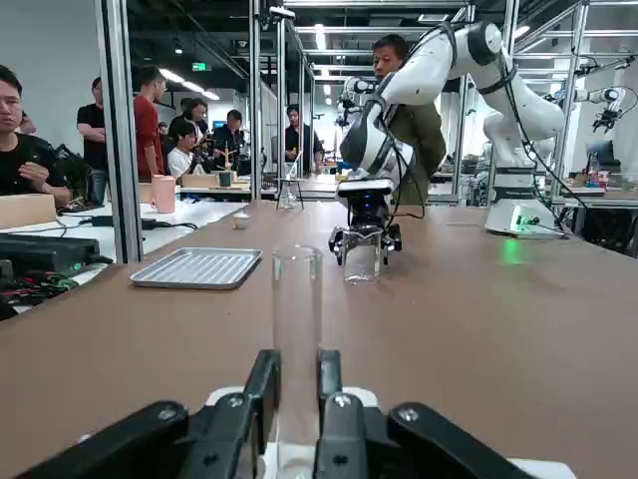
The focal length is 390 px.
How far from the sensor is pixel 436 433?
0.307ft

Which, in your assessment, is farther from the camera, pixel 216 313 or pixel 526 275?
pixel 526 275

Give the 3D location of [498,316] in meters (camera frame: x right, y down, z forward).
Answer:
(0.264, 0.106, 0.570)

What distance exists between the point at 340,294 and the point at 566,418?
364mm

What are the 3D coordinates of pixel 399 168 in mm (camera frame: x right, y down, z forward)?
(166, -162, 817)

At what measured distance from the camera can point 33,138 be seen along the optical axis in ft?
5.290

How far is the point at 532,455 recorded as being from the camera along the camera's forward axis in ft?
0.987

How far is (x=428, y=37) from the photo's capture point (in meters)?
0.893

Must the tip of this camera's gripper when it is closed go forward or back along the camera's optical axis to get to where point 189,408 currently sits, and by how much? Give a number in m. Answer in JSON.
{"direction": "forward", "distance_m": 0.194}

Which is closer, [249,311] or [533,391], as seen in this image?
[533,391]

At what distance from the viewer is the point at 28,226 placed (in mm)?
1267

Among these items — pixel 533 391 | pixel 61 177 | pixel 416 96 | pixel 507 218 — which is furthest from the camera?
pixel 61 177

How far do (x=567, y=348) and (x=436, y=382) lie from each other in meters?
0.203

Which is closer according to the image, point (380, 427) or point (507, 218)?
point (380, 427)

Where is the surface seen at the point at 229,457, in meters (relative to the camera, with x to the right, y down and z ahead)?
(-0.019, 0.044, 0.080)

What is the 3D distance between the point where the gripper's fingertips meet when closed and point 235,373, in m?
0.280

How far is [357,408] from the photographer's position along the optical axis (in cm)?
10.4

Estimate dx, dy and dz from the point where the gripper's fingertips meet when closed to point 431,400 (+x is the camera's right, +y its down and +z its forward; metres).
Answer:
(0.114, 0.099, 0.213)

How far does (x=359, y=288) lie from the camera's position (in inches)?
26.93

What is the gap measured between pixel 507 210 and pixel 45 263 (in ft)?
3.976

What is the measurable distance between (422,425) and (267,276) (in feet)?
2.153

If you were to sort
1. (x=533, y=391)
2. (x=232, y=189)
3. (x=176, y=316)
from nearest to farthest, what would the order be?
(x=533, y=391) → (x=176, y=316) → (x=232, y=189)

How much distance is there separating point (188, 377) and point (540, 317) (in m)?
0.494

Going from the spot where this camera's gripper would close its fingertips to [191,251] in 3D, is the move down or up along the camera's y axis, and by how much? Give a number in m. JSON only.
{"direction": "up", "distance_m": 0.034}

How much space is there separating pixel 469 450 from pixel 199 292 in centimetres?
60.8

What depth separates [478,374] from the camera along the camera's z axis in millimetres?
416

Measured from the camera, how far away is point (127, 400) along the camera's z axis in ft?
1.181
